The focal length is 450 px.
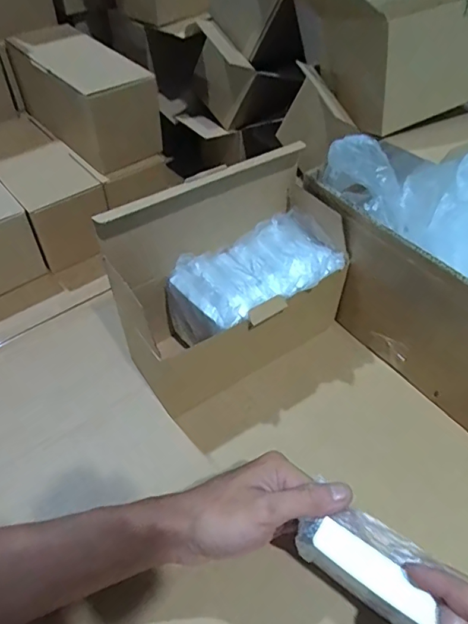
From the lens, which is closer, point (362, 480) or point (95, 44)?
point (362, 480)

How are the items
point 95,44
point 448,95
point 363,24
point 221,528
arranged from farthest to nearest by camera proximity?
point 95,44 > point 448,95 > point 363,24 > point 221,528

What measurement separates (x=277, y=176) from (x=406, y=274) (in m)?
0.158

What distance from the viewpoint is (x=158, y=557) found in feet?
0.998

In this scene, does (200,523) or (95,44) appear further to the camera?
(95,44)

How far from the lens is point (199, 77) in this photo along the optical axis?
2.113ft

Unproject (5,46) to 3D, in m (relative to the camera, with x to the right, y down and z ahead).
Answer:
(-0.303, -0.352, 0.598)

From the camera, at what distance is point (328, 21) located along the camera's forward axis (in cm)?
42.0

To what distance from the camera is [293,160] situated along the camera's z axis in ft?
1.457

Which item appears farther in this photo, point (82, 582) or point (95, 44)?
point (95, 44)

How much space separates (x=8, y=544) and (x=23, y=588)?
3.0cm

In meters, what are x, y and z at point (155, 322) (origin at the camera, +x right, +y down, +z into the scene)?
(-0.084, 0.012, 0.481)

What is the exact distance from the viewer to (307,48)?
480 mm

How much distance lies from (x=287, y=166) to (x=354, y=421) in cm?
25.9

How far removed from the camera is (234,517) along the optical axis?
0.940ft

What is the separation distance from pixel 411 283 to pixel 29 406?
0.387 metres

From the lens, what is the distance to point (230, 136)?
0.634 meters

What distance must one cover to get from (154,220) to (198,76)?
0.360m

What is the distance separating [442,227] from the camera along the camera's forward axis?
0.404 m

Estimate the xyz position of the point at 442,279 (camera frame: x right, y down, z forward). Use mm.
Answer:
(169, -27, 365)

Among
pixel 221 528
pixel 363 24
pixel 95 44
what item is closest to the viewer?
pixel 221 528

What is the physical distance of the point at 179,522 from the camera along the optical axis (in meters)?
0.297

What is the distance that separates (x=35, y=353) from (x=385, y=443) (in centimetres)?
37.6
